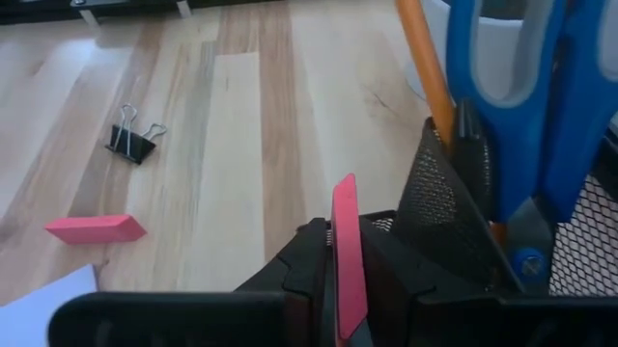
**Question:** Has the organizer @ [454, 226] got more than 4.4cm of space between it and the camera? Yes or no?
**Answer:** yes

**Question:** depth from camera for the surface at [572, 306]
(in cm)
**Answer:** Along the camera's viewing axis, the surface at [572, 306] is 4cm out.

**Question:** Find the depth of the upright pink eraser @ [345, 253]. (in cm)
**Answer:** The picture puts the upright pink eraser @ [345, 253] at a depth of 9cm.

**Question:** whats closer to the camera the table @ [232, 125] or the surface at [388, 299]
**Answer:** Looking at the table @ [232, 125] and the surface at [388, 299], the camera sits closer to the surface at [388, 299].

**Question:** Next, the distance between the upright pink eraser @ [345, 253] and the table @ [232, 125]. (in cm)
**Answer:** The straight-line distance between the upright pink eraser @ [345, 253] and the table @ [232, 125] is 19cm.

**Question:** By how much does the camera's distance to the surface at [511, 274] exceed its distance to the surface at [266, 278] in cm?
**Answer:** With the surface at [266, 278] set to zero depth, the surface at [511, 274] sits at 2cm.

